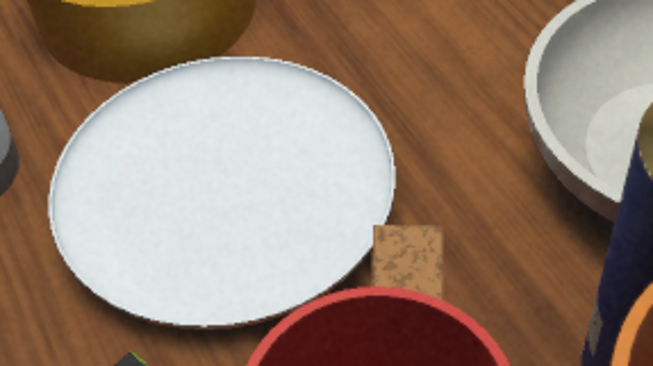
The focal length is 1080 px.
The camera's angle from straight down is 39 deg.
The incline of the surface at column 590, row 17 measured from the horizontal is 77 deg.
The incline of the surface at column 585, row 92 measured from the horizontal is 39 deg.
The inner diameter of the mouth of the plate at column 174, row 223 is 144 mm.
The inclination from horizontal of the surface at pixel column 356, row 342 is 87 deg.
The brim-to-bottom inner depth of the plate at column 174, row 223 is 10 mm.
